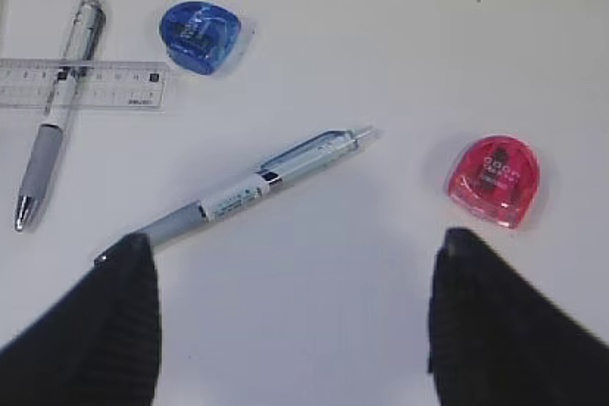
**Left or right of the gripper: the pen at x=252, y=194?**
left

**Left or right: where is the pink sharpener at x=496, y=183 relative to the jaws?**
right

**With 14 cm more along my pointing direction, would I still be short of the pen at x=252, y=194? Yes or no?**
yes

